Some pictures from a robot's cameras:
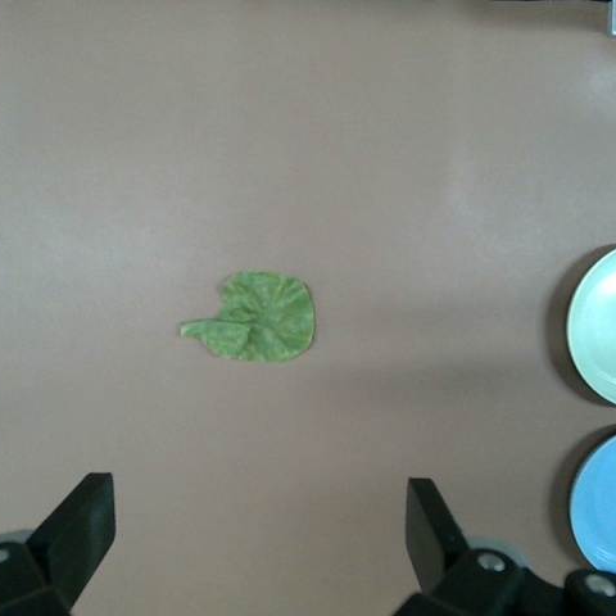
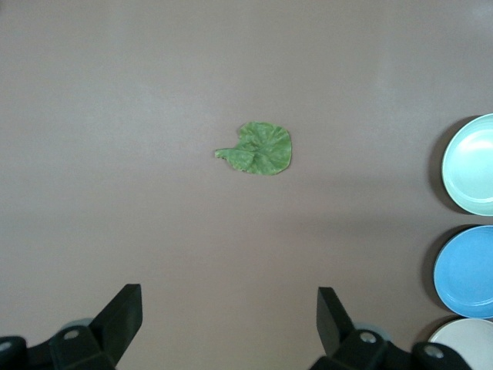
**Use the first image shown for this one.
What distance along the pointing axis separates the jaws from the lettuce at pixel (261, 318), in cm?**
40

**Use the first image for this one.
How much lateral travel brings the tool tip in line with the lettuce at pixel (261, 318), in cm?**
left by 3

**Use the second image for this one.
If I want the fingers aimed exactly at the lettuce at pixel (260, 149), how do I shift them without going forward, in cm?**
right by 3, then up by 10

